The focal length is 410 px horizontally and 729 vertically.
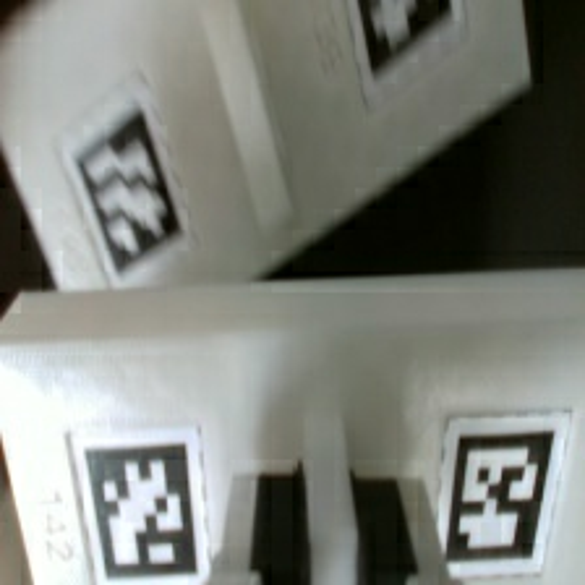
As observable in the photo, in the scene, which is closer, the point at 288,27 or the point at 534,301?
the point at 534,301

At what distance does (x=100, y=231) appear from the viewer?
0.366ft

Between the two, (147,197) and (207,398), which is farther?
(147,197)

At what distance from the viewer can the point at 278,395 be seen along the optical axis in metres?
0.077

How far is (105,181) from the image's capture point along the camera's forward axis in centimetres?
10.9

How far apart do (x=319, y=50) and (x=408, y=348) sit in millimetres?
48

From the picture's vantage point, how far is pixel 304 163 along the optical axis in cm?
10.6

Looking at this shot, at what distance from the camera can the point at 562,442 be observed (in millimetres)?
79

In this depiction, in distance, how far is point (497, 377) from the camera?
76 millimetres

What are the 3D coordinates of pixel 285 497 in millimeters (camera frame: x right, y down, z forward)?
(-2, 21, 73)

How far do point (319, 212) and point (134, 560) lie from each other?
6.3 cm

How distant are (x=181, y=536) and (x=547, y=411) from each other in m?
0.072

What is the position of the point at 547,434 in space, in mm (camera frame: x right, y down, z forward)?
(47, 16, 78)

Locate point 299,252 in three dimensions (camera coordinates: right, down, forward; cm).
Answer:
(0.1, -0.6, 12.2)

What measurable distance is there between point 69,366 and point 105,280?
0.043 metres

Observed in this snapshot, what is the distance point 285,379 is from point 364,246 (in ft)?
0.181

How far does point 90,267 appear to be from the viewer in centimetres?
11.4

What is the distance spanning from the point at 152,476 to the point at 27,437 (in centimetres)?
2.3

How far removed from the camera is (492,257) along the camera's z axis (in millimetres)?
124

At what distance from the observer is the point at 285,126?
0.341 feet

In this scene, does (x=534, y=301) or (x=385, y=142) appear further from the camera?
(x=385, y=142)
